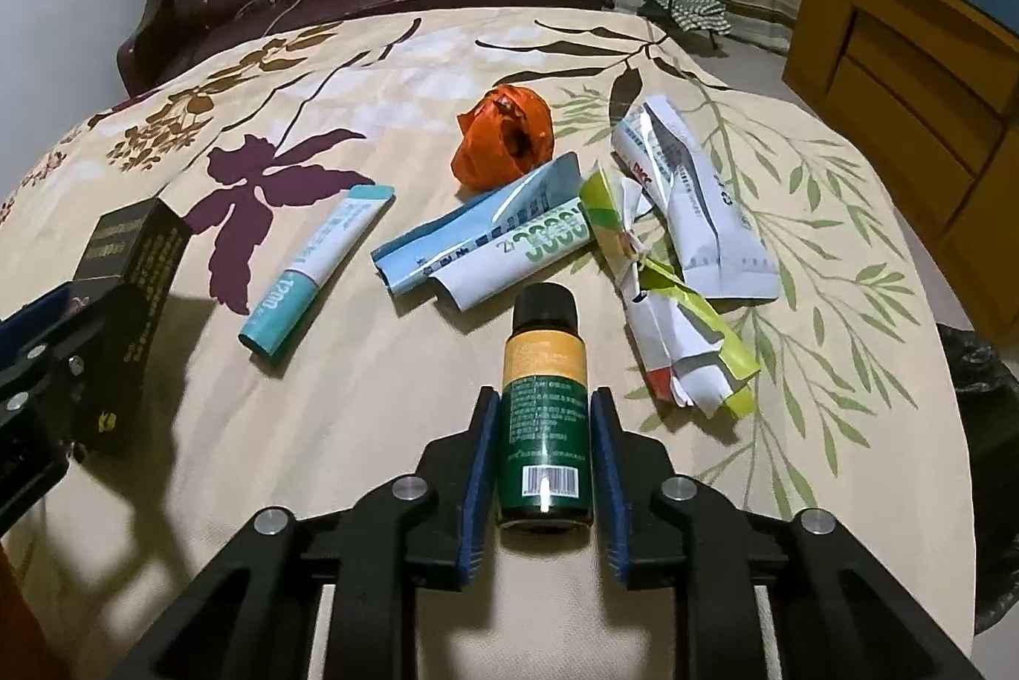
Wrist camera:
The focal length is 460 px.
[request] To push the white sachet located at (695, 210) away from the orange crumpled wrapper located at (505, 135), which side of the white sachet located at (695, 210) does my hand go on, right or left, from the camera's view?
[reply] left
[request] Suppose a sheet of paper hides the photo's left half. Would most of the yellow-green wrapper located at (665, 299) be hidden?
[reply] no
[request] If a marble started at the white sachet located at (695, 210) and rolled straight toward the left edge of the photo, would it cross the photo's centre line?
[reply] yes
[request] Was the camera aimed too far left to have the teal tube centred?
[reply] no
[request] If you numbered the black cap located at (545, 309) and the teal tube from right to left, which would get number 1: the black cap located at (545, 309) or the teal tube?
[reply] the black cap
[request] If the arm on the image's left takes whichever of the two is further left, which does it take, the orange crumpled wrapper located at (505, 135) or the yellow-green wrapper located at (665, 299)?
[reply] the orange crumpled wrapper
